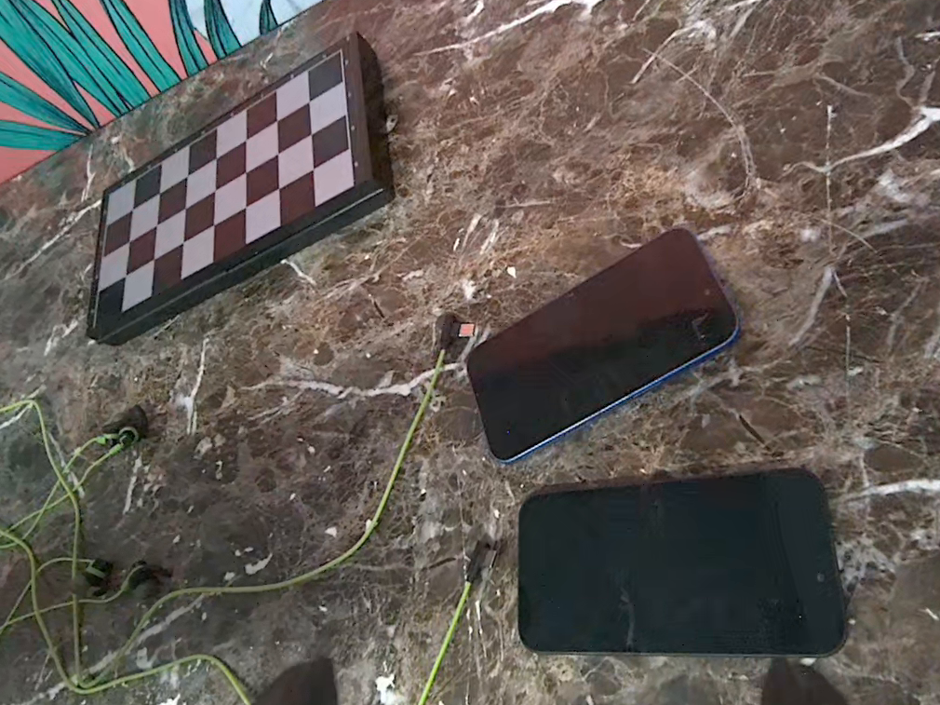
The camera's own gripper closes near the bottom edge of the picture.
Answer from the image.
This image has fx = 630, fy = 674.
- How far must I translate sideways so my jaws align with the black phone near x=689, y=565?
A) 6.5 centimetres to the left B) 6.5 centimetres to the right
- B
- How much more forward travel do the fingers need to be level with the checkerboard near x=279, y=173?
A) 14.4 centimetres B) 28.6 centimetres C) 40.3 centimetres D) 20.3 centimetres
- C
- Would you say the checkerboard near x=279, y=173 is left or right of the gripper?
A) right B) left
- B
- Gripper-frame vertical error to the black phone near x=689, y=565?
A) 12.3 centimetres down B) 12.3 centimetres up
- A
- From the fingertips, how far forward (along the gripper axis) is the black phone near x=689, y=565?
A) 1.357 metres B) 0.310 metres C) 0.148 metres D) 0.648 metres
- C
